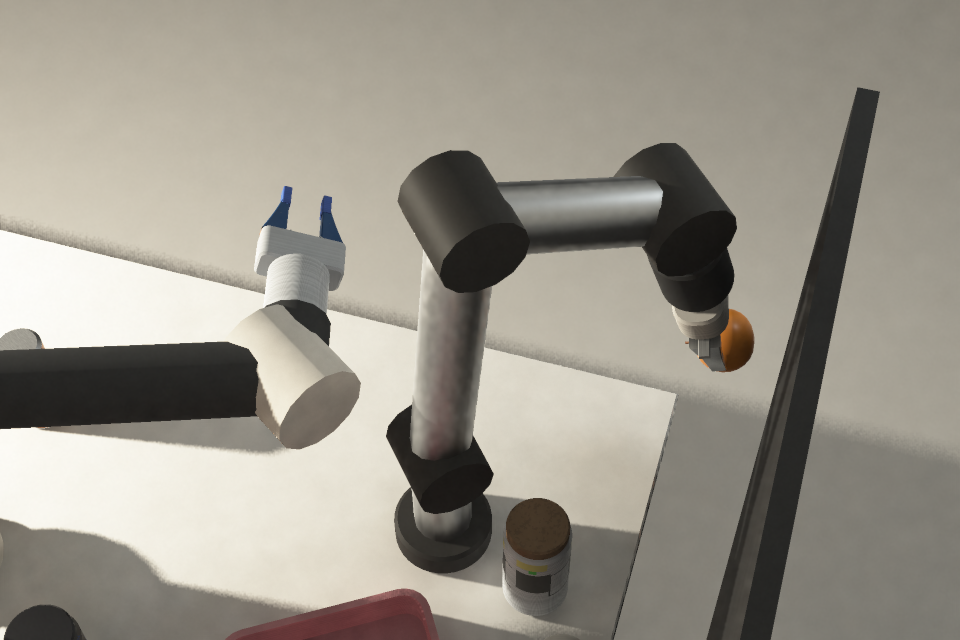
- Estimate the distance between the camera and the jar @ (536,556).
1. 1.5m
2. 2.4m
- 1. 1.5m
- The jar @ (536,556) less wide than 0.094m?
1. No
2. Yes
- 2. Yes
